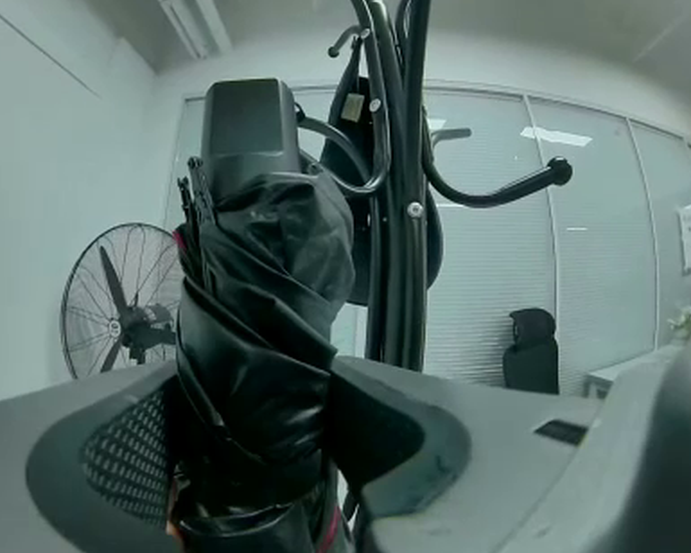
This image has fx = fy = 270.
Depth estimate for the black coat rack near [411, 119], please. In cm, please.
about 19.3 cm

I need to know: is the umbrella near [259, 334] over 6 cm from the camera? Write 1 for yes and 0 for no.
1

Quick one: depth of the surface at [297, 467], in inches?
about 3.8 in

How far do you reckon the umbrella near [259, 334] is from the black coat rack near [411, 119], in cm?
about 19.4 cm

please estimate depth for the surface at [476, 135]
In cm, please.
about 152.4 cm

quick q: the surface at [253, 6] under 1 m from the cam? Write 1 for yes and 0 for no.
0

